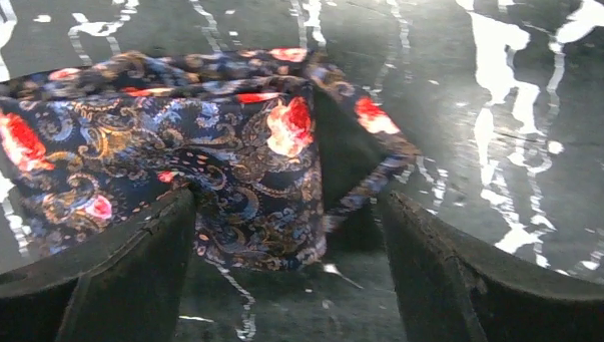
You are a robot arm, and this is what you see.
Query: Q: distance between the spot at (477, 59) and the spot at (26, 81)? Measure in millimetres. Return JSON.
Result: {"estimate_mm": 151}
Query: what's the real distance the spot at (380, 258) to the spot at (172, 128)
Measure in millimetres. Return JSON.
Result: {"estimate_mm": 103}
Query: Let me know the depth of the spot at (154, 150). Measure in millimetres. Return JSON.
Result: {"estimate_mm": 123}
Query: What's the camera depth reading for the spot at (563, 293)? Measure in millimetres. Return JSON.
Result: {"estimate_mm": 64}
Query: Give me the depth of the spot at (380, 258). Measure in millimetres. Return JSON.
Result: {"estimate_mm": 181}
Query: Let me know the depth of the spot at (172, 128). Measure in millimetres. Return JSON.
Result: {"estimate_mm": 119}
